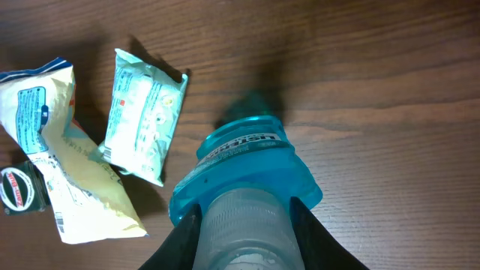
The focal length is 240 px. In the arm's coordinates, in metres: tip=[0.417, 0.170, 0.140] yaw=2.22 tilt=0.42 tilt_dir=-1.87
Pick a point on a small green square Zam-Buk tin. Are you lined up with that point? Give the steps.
Small green square Zam-Buk tin: pixel (24, 195)
Spot straight below the gripper: (237, 223)
Gap right in the image ~ -0.301 m
Gap up in the image ~ -0.061 m (as if seen from straight overhead; perspective puts the point's pixel above the landing spot)
Image right, in the arm's axes = (cos(yaw), sin(yaw)) = (cos(2.22), sin(2.22)) = (-0.605, 0.797)
Image up, in the arm's axes = (-sin(yaw), cos(yaw)) = (-0.797, -0.605)
Move = gap right * image right + gap up * image up = -0.301 * (-0.605, 0.797) + (-0.061) * (-0.797, -0.605) = (0.231, -0.203) m
Goal = tip + move = (0.417, 0.170) + (0.231, -0.203) = (0.648, -0.033) m
Length of the move = sqrt(0.231**2 + (-0.203)**2) = 0.308 m
Lined up (within 0.02 m)? 0.308 >= 0.02, so no
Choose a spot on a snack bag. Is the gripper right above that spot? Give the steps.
Snack bag: pixel (95, 214)
Spot straight below the gripper: (237, 223)
Gap right in the image ~ -0.167 m
Gap up in the image ~ -0.058 m (as if seen from straight overhead; perspective puts the point's pixel above the landing spot)
Image right, in the arm's axes = (cos(yaw), sin(yaw)) = (cos(2.22), sin(2.22)) = (-0.605, 0.797)
Image up, in the arm's axes = (-sin(yaw), cos(yaw)) = (-0.797, -0.605)
Move = gap right * image right + gap up * image up = -0.167 * (-0.605, 0.797) + (-0.058) * (-0.797, -0.605) = (0.147, -0.098) m
Goal = tip + move = (0.417, 0.170) + (0.147, -0.098) = (0.564, 0.072) m
Length of the move = sqrt(0.147**2 + (-0.098)**2) = 0.177 m
Lined up (within 0.02 m)? 0.177 >= 0.02, so no
